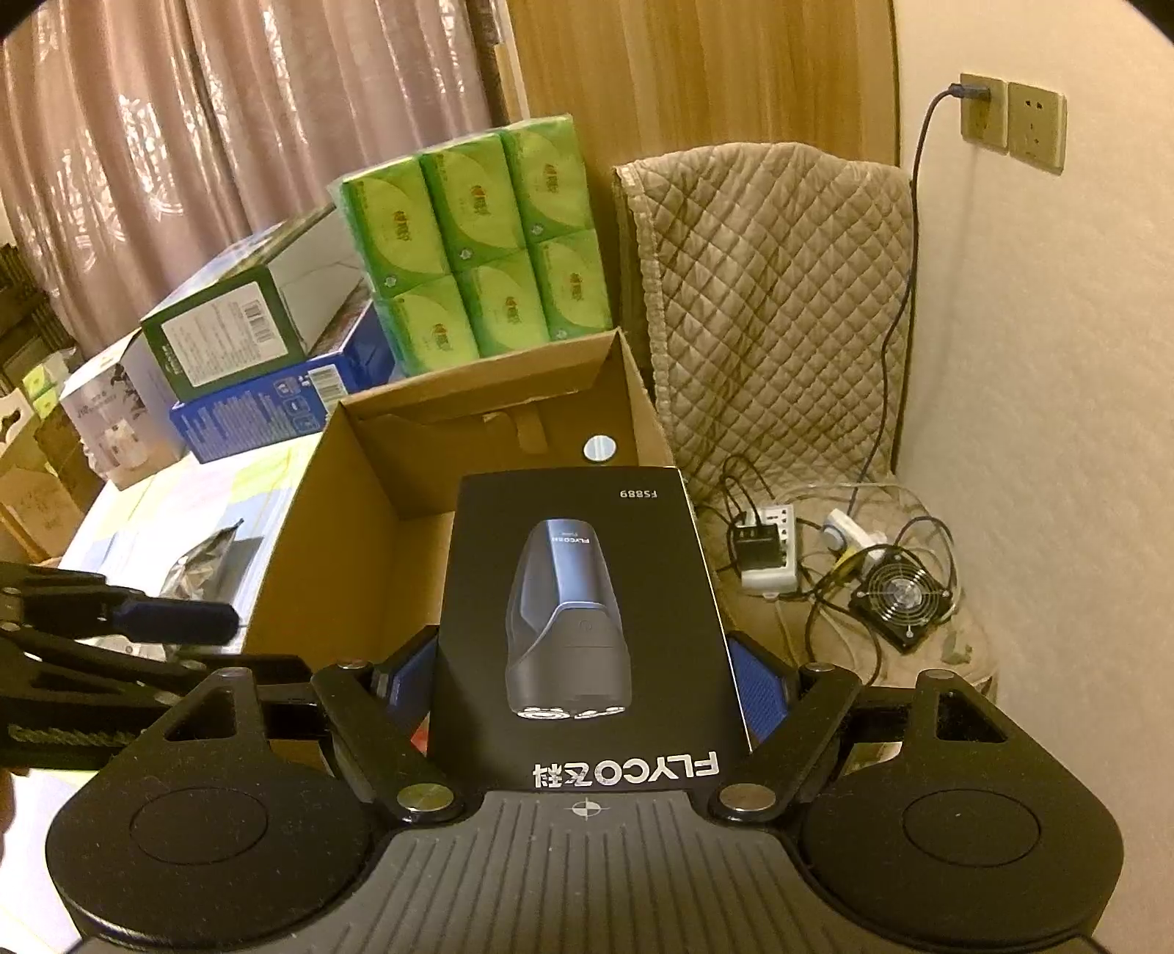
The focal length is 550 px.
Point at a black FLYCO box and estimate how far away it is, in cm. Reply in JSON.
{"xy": [585, 660], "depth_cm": 12.5}
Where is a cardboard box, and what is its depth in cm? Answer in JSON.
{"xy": [250, 316], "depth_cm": 48.0}
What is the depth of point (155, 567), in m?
0.47
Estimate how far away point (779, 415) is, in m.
0.76
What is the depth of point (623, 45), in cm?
47.3
